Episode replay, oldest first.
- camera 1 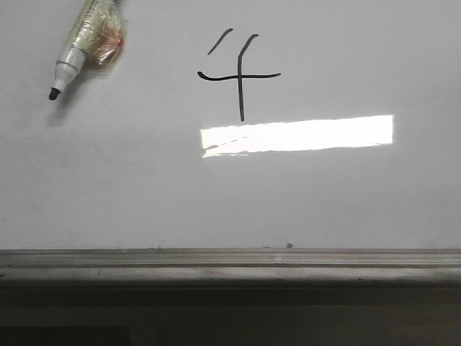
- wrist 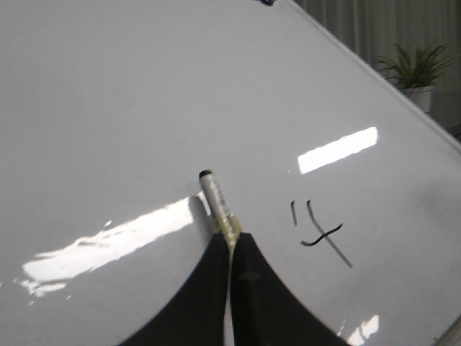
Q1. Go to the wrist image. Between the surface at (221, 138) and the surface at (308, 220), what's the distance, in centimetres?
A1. 12.4 centimeters

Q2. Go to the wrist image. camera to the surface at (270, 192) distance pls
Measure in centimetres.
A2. 34.7 centimeters

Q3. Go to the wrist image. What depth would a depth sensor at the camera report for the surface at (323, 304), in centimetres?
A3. 28.5 centimeters

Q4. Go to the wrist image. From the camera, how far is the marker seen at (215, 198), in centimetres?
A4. 30.8 centimeters

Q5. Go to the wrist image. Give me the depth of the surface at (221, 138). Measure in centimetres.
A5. 38.1 centimeters

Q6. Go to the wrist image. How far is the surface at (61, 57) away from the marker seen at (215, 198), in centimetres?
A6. 23.3 centimeters

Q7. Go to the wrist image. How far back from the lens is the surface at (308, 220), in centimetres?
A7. 34.1 centimeters

